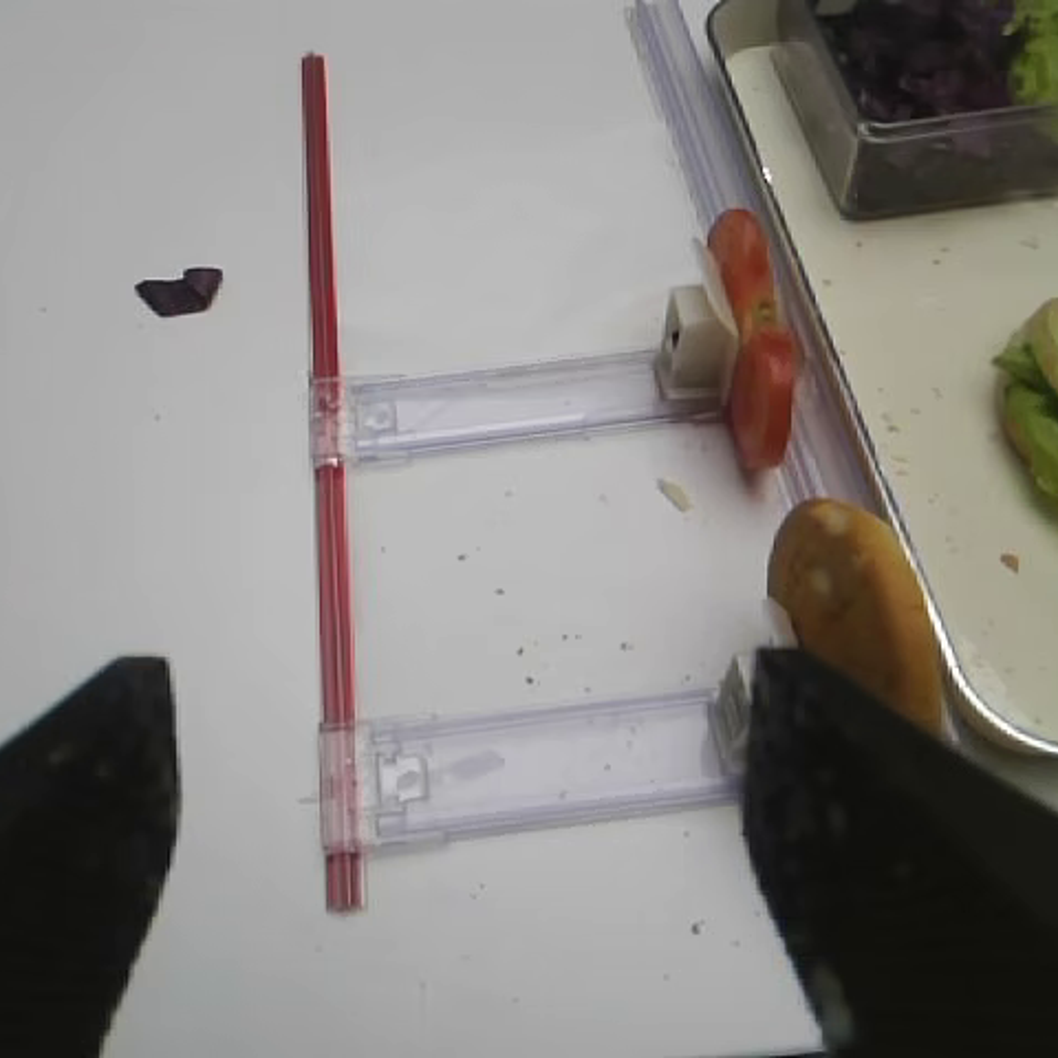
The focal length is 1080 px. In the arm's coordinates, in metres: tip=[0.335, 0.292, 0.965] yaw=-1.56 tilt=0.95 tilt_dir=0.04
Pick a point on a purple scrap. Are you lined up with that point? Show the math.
Purple scrap: pixel (181, 289)
Going straight down, the gripper lands at: (481, 1002)
Offset right in the image ~ -0.120 m
Offset up in the image ~ 0.273 m
Image right, in the arm's axes = (cos(yaw), sin(yaw)) = (cos(-1.56), sin(-1.56)) = (0.011, -1.000)
Image up, in the arm's axes = (-sin(yaw), cos(yaw)) = (1.000, 0.011)
Move = offset right * image right + offset up * image up = -0.120 * (0.011, -1.000) + 0.273 * (1.000, 0.011) = (0.272, 0.123) m
Target = tip + move = (0.335, 0.292) + (0.272, 0.123) = (0.607, 0.415) m
Length of the move = sqrt(0.272**2 + 0.123**2) = 0.299 m
Lined up (within 0.02 m)? 0.299 >= 0.02, so no
